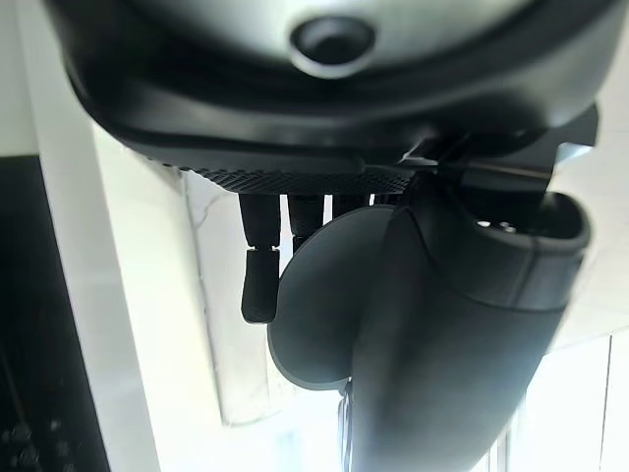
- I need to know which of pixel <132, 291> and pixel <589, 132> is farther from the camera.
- Pixel <132, 291>.
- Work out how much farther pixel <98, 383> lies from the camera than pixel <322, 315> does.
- 13.8 centimeters.
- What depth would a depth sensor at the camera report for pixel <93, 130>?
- 24.5 centimeters.
